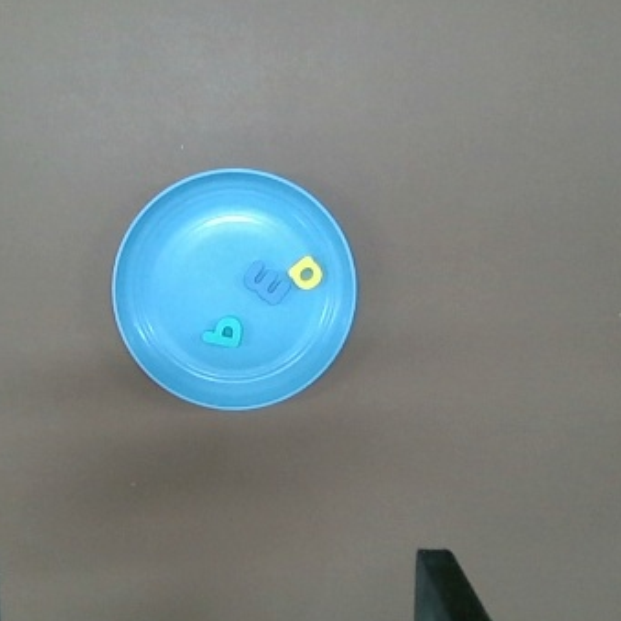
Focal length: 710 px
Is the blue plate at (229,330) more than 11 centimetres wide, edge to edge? Yes
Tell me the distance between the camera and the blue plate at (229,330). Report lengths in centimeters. 60 centimetres
